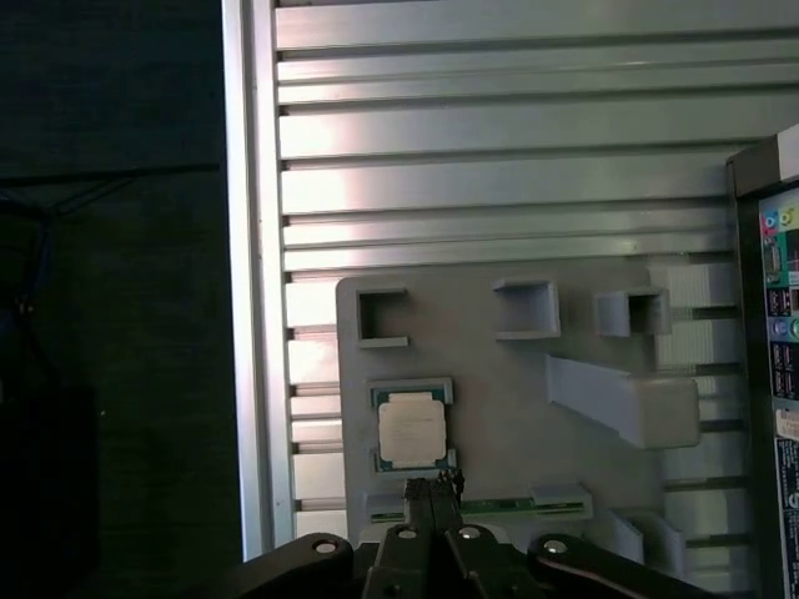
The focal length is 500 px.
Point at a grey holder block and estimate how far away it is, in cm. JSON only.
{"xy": [639, 311], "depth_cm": 32.3}
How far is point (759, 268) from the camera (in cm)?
32.8
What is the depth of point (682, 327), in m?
0.346
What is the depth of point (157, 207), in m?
1.176
